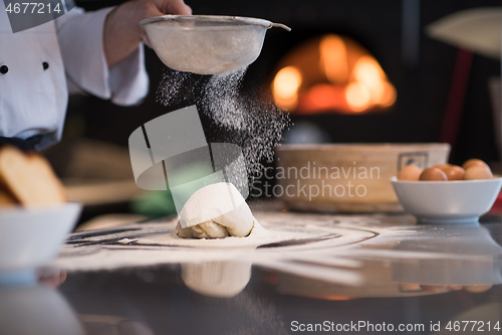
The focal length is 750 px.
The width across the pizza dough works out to 4.3 inches.
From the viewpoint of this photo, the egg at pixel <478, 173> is 50.9 inches away.
